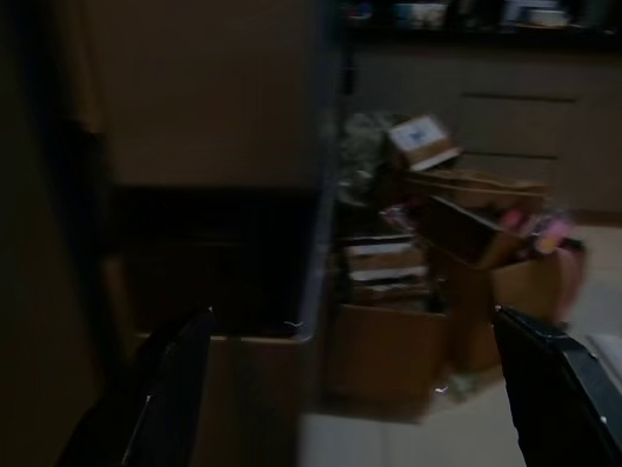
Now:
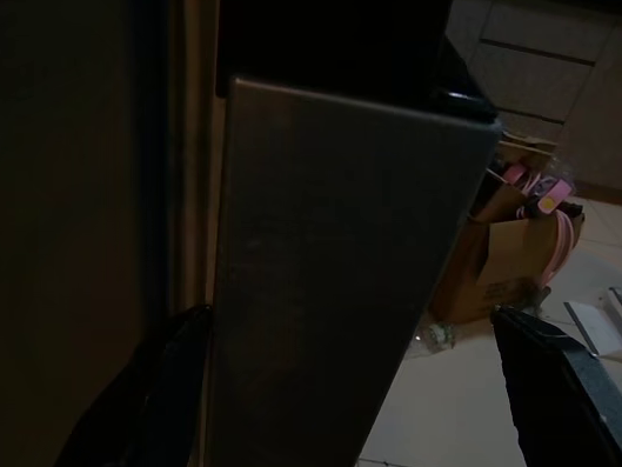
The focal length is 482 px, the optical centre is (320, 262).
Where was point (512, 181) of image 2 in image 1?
[508, 226]
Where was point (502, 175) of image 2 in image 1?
[497, 222]
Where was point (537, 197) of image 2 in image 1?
[536, 237]
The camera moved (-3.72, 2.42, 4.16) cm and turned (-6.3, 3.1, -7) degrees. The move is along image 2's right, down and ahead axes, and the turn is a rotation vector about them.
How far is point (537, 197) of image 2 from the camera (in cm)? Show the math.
In image 1: (536, 237)
Lens distortion: small
Corrected for the turn = (536, 237) rotated by (6.3, -3.1, 7) degrees = (512, 209)
Parallax in x = 512 - 537 = -25 px
Pixels from centre = 512 - 320 = 192 px
Depth = (focal length * move right - pixels from centre * move ahead) / parallax = (482 * (-3.72) - 192 * 4.16) / (-25) = (-1793.04 - 798.72) / (-25) = -2591.76 / (-25) = 103.7 cm
